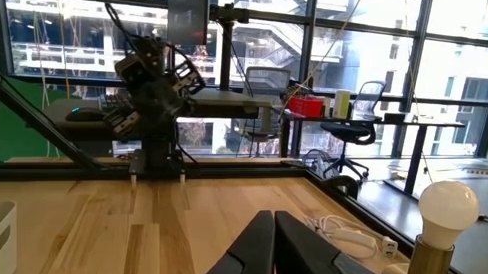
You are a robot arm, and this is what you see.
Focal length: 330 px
the bulb at (450,207) depth from viewpoint ... 339 mm
longest side of the bulb at (450,207) ... 76 mm
